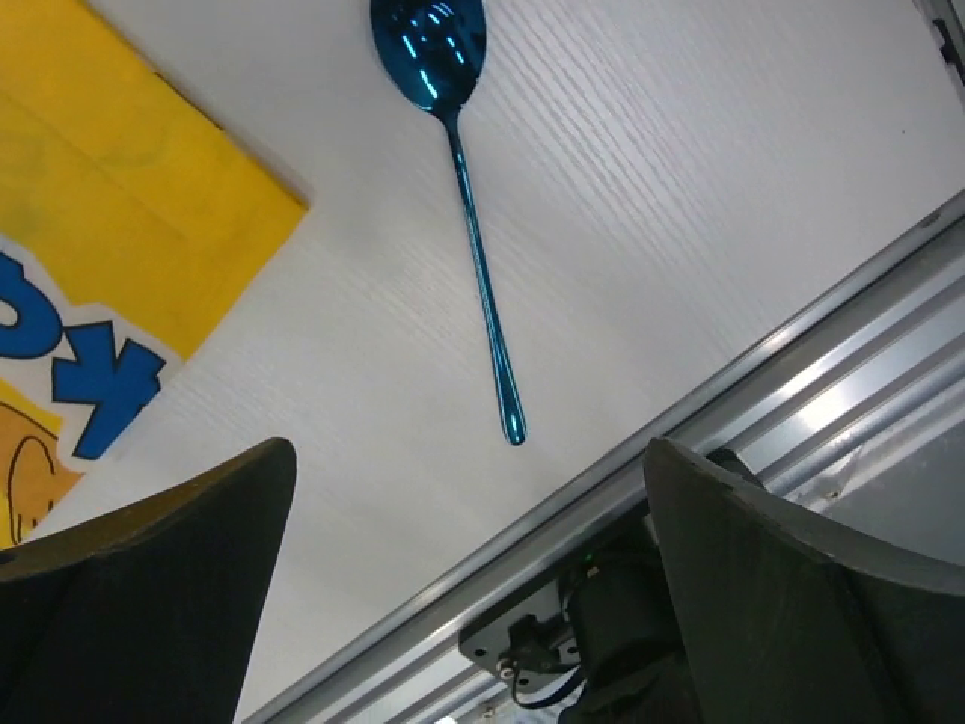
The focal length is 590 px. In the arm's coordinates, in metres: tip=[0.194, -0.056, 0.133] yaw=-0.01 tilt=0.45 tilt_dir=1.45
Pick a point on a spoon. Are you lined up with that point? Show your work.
Spoon: at (430, 44)
Where the gripper would land: (456, 296)
Error right in the image ~ -0.009 m
Error up in the image ~ 0.098 m
Image right, in the arm's axes = (cos(yaw), sin(yaw)) = (cos(-0.01), sin(-0.01)) = (1.000, -0.010)
Image up, in the arm's axes = (-sin(yaw), cos(yaw)) = (0.010, 1.000)
Move = error right * image right + error up * image up = -0.009 * (1.000, -0.010) + 0.098 * (0.010, 1.000) = (-0.008, 0.098) m
New position = tip + move = (0.194, -0.056) + (-0.008, 0.098) = (0.186, 0.042) m
Length of the move = sqrt((-0.008)**2 + 0.098**2) = 0.098 m
Lined up (within 0.02 m)? 0.098 >= 0.02, so no
